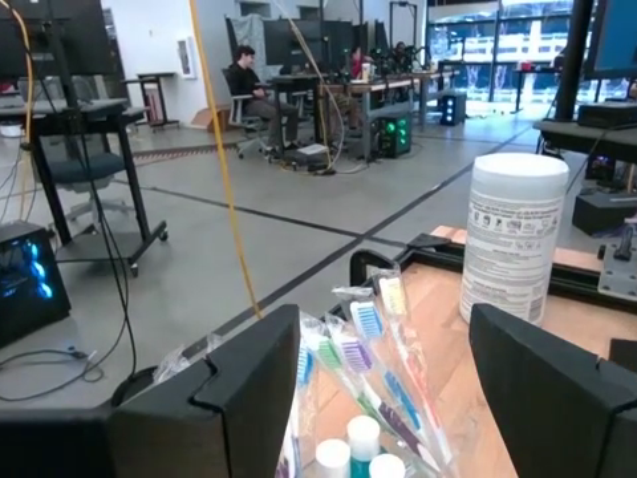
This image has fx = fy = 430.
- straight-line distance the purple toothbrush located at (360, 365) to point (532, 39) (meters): 6.10
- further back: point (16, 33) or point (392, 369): point (16, 33)
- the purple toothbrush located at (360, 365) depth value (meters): 0.28
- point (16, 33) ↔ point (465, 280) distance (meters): 2.49
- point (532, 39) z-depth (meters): 5.15
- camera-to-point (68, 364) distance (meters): 1.90
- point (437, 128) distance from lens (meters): 6.03
